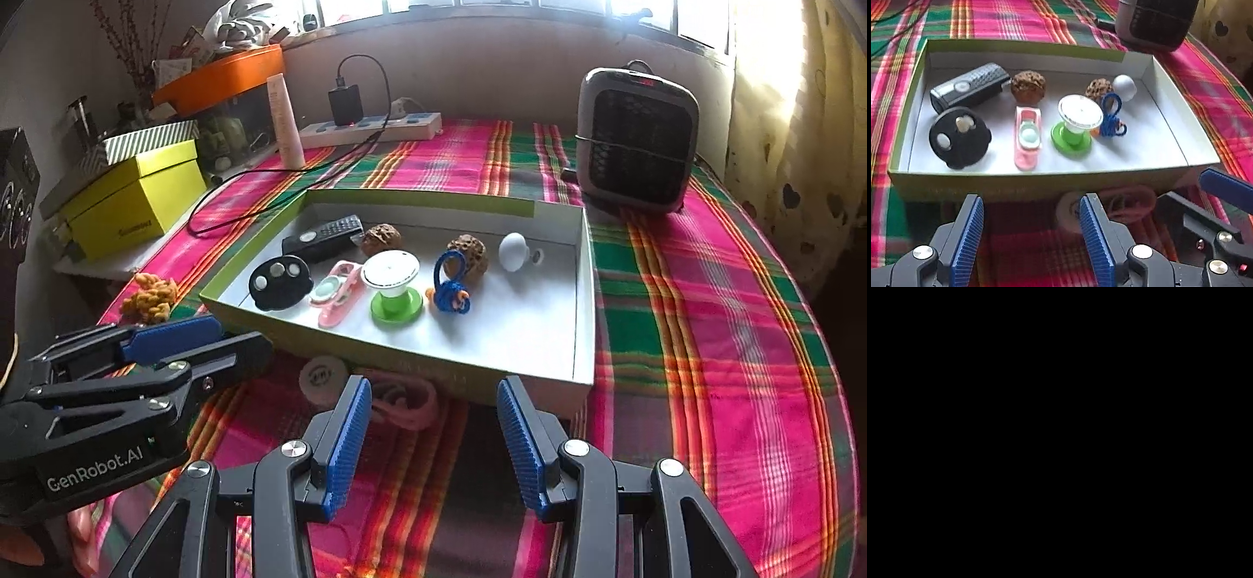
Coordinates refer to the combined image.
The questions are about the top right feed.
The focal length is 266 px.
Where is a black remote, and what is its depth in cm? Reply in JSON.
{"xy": [969, 89], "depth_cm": 20.2}
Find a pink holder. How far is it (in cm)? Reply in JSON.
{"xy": [1028, 137], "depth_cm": 17.8}
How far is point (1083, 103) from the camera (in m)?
0.196
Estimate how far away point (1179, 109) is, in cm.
22.9
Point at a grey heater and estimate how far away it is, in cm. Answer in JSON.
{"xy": [1158, 1], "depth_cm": 29.7}
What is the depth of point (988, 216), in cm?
16.2
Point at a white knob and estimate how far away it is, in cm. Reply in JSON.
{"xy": [1124, 86], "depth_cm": 24.2}
